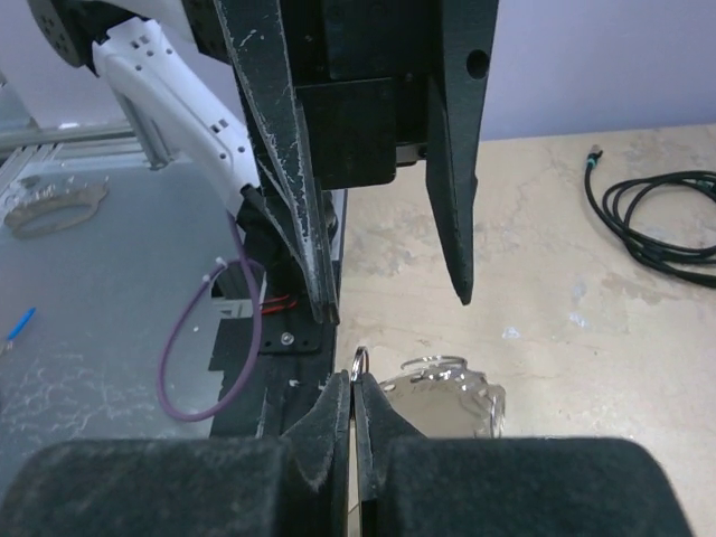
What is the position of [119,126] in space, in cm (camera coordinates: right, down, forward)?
(-43.2, -25.6, 87.9)

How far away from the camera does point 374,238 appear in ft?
1.993

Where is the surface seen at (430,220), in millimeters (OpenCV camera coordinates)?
(91, -60, 615)

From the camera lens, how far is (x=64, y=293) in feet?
1.976

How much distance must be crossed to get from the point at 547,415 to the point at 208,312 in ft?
1.215

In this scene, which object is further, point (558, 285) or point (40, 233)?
point (40, 233)

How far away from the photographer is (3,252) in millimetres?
671

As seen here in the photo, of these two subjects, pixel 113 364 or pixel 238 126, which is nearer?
pixel 238 126

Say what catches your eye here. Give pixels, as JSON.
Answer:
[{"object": "pinched ring", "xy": [358, 360]}]

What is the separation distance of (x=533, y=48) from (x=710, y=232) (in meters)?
0.318

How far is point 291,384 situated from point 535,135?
52.5 centimetres

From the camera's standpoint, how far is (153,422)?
1.539 feet

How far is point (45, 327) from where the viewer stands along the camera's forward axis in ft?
1.862

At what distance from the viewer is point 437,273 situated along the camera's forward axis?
55.7 cm

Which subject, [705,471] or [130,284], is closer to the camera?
[705,471]

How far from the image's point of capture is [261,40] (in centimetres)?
15.8

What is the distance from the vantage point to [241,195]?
0.445 m

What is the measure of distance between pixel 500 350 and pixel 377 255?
187 mm
